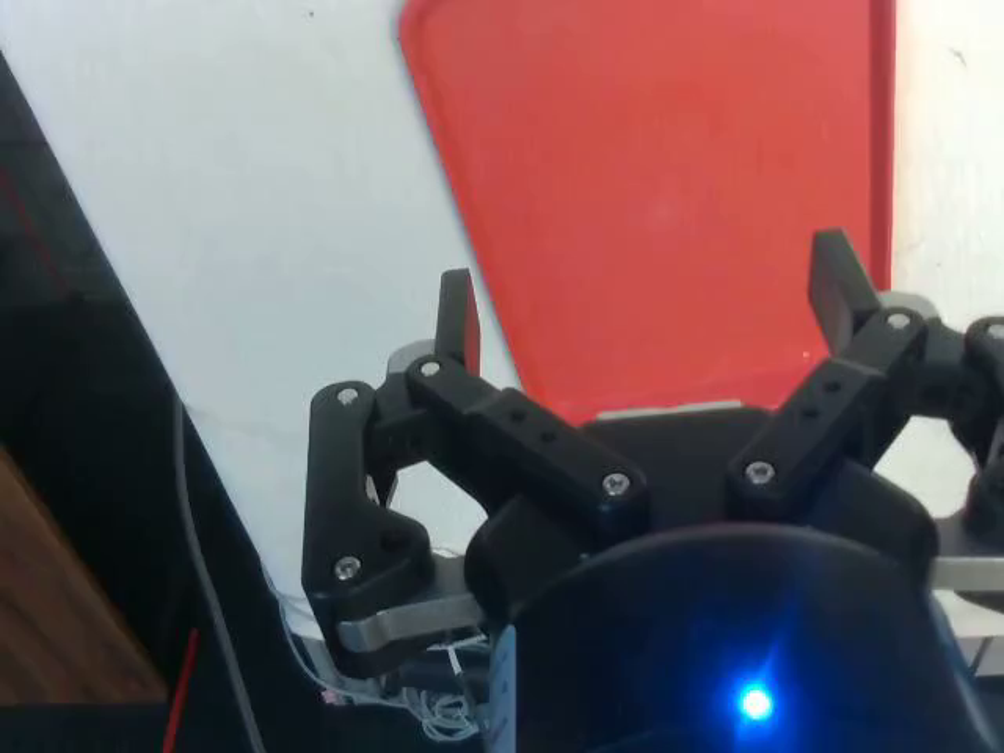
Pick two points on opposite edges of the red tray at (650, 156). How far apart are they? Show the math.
Actual size ~ 26.8 cm
Edges: (460, 210), (890, 210)
Apparent size = 890 - 460 = 430 px
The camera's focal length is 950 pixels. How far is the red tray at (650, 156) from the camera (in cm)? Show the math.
Depth = focal length * actual size / apparent size = 950 * 26.8 / 430 = 59.2 cm
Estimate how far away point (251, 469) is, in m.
0.803
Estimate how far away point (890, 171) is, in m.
0.578
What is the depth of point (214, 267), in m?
0.648
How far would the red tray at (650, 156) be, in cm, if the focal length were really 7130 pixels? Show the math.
Depth = focal length * actual size / apparent size = 7130 * 26.8 / 430 = 444.4 cm
